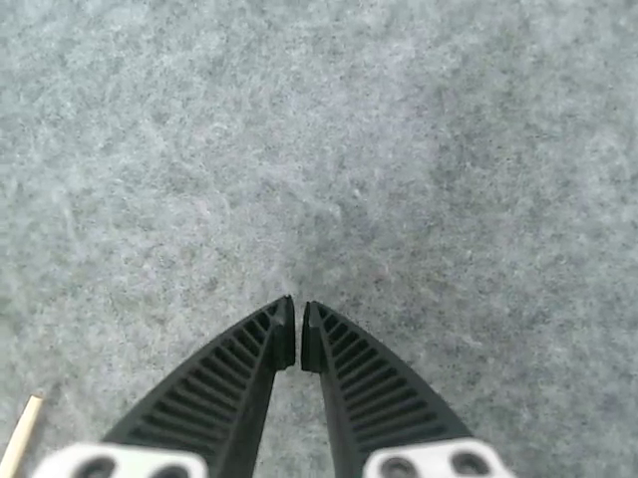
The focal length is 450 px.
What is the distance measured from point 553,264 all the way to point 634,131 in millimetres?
49

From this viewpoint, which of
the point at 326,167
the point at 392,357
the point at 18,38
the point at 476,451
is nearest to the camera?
the point at 476,451

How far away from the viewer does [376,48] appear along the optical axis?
0.17 m

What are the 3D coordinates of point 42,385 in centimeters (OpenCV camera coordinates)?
(-9.9, 5.6, 16.6)

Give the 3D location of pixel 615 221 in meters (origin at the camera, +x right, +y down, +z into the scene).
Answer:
(0.092, -0.004, 0.139)

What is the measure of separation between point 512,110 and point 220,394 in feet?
0.42

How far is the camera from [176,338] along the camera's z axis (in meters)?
0.16

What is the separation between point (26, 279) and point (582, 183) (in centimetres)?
20.1

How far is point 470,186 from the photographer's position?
149 millimetres

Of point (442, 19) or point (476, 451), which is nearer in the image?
point (476, 451)

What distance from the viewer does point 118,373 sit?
162 millimetres

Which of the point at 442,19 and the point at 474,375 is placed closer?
the point at 474,375

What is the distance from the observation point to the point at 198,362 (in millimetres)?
101

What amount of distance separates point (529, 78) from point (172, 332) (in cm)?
15.0

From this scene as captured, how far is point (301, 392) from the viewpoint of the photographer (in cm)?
14.7

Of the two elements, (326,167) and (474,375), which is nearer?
(474,375)

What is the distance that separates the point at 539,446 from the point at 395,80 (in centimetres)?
12.5

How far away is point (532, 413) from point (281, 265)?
0.292ft

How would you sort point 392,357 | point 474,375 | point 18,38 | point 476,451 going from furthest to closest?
point 18,38 → point 474,375 → point 392,357 → point 476,451

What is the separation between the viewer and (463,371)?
13.9 cm

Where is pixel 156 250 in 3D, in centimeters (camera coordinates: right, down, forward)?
(-5.8, 0.6, 16.8)

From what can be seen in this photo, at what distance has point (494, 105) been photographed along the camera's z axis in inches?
6.02

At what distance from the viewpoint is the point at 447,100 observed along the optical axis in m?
0.16
